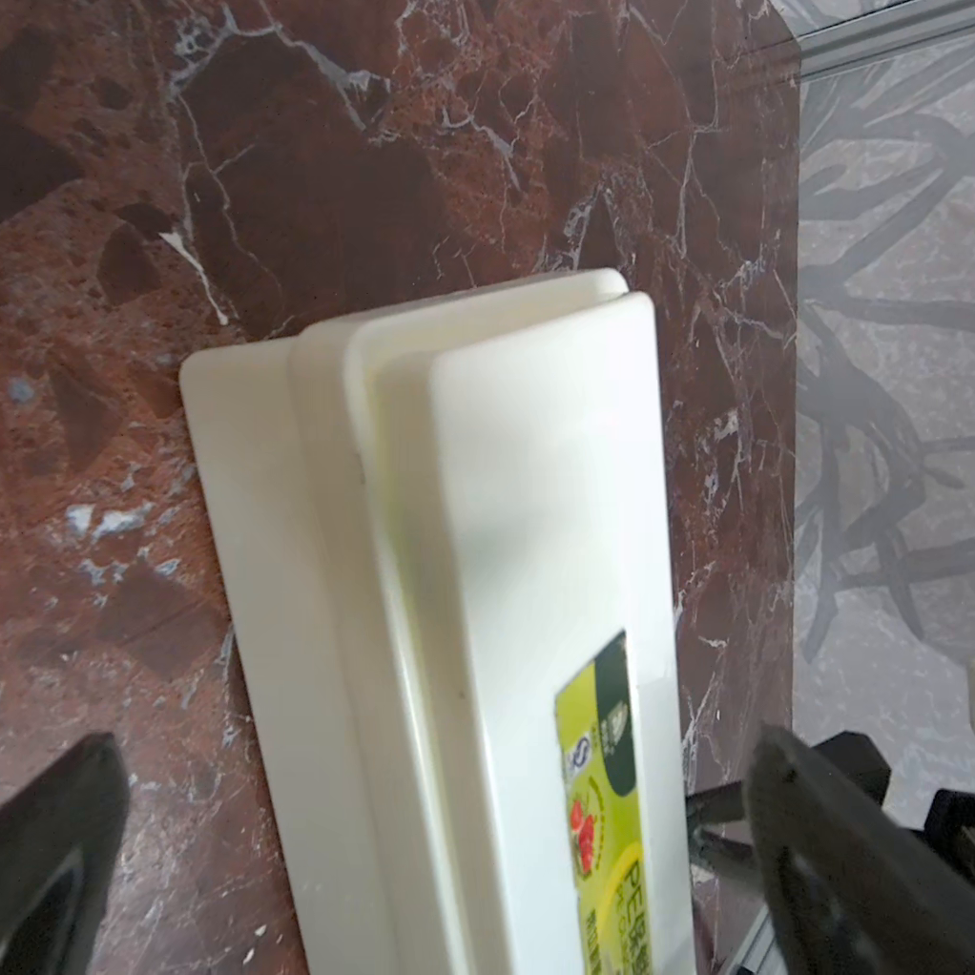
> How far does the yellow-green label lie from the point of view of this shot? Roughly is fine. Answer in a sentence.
That's 14 cm.
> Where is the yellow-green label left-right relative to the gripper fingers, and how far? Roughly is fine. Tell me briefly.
From here, 3 cm to the right.
